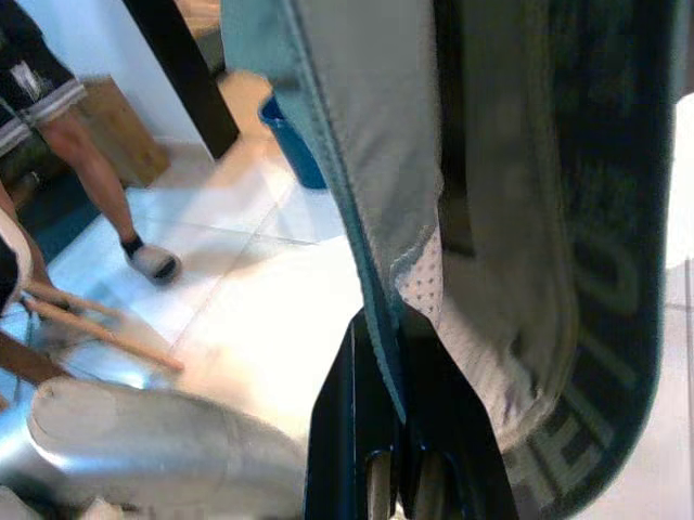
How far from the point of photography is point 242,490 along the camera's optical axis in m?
0.37

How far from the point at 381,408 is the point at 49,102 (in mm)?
1279

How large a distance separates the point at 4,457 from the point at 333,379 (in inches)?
13.32

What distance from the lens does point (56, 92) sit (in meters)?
1.05

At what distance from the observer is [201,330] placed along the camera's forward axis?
1130mm

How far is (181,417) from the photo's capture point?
348mm

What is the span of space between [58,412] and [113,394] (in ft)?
0.12

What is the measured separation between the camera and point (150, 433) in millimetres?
328

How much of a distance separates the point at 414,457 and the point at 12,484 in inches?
13.86

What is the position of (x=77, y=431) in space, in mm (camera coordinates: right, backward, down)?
(-191, -307, 125)

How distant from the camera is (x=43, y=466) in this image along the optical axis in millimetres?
292

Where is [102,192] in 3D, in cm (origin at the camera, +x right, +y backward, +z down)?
(-70.9, -125.8, -18.0)

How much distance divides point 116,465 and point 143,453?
1.8cm

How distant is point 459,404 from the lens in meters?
0.07

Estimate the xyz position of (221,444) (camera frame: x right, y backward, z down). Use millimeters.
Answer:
(-104, -358, 157)

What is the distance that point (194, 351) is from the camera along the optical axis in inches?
43.33

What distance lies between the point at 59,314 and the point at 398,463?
1078 mm

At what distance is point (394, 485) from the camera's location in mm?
69
